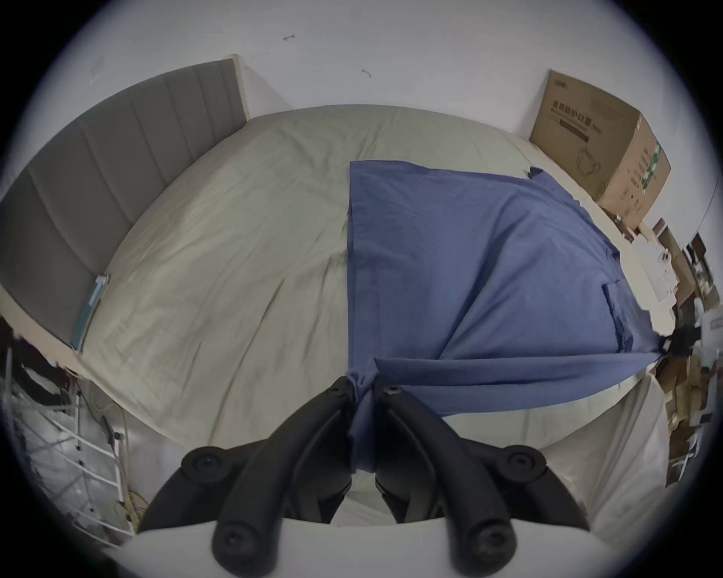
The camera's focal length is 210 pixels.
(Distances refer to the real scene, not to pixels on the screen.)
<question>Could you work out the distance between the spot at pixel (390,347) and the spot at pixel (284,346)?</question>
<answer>Around 91 mm.</answer>
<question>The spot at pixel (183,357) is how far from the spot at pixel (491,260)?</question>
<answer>Around 353 mm.</answer>
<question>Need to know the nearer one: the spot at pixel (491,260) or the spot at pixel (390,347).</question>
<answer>The spot at pixel (390,347).</answer>
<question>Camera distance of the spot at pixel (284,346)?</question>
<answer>Around 174 mm.</answer>
